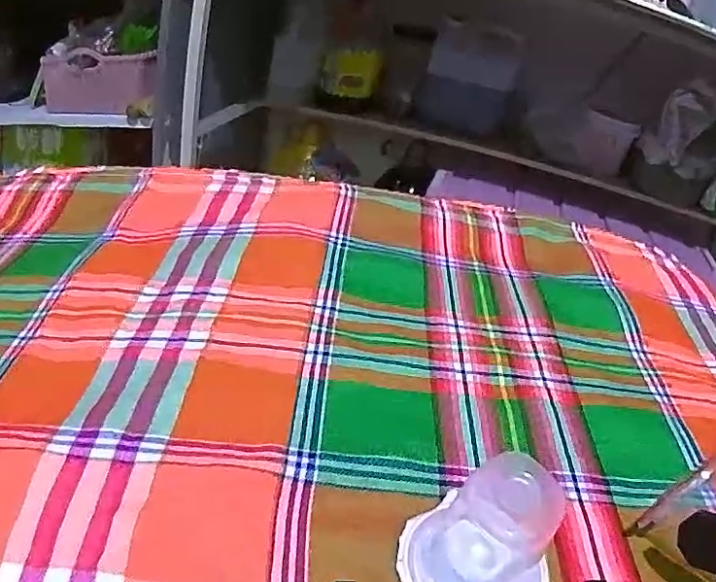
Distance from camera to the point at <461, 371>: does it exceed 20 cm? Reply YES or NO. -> YES
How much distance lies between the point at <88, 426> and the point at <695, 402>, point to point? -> Roughly 26.5 cm
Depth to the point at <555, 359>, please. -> Roughly 26.8 cm
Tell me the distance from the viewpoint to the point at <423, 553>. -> Roughly 16.3 cm
